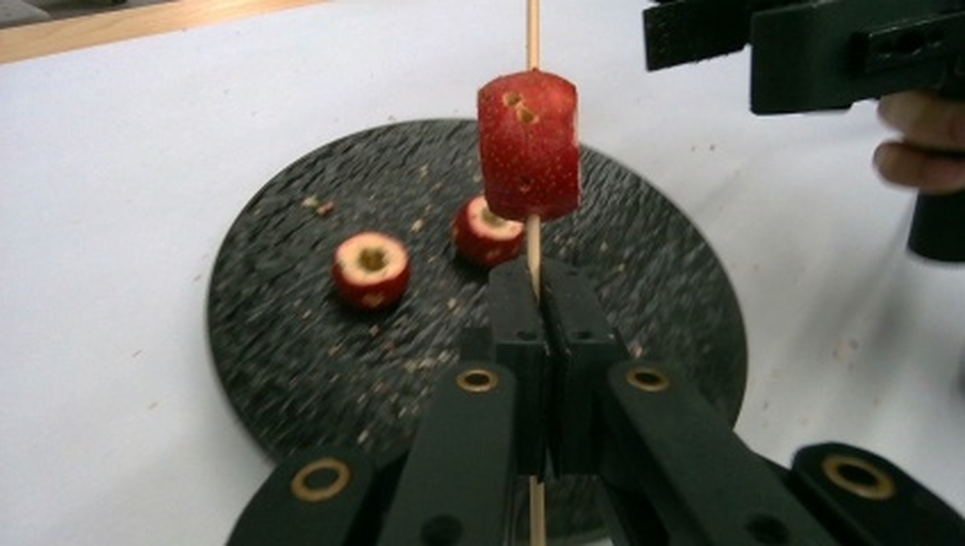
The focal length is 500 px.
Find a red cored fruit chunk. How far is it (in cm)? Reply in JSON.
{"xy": [526, 98], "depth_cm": 7.9}
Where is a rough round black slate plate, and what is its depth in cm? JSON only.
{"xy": [331, 369], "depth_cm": 17.1}
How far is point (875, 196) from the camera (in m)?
0.310
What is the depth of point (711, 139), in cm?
33.1
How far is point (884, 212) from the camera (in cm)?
30.0
